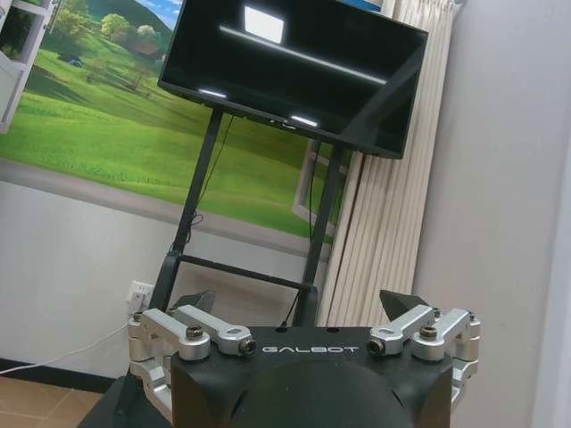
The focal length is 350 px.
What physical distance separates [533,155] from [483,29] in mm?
737

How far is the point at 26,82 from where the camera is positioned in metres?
1.366

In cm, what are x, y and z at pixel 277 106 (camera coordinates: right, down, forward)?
(-1.5, -41.4, 130.1)

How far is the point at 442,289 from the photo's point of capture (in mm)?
1316

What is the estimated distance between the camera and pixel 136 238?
4.582ft

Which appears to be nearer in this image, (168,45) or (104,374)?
(104,374)

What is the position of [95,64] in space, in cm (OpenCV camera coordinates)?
(-76.3, -63.0, 142.4)

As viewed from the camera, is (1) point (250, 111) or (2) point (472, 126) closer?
(1) point (250, 111)

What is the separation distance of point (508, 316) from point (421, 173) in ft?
2.267

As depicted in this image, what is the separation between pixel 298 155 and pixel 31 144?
42.27 inches

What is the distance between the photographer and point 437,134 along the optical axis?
1606mm

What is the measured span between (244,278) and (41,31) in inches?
51.07

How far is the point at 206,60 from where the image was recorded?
4.168 feet

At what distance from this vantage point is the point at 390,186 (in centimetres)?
148.5

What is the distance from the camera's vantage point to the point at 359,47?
1.380m

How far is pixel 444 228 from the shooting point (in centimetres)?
139.7

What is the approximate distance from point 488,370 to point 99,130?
1628 millimetres

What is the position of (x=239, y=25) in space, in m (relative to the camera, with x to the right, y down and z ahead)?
(-0.156, -0.723, 1.303)

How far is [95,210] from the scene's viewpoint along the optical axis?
1.375m

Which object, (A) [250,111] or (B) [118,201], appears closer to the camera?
(A) [250,111]

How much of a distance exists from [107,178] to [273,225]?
0.701 meters
